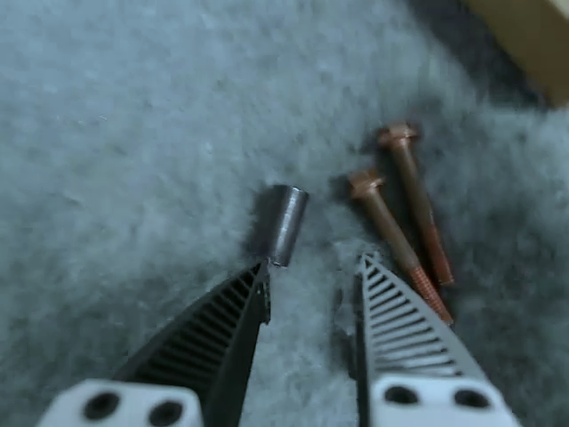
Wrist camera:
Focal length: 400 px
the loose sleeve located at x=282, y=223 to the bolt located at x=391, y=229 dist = 4.9 centimetres
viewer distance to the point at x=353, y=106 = 20.6 centimetres
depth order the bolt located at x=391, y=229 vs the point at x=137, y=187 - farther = The point at x=137, y=187
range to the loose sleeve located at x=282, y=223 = 18.4 centimetres
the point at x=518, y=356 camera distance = 16.9 centimetres
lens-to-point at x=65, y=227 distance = 20.9 centimetres
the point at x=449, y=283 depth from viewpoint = 17.9 centimetres
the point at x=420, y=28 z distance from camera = 21.4 centimetres
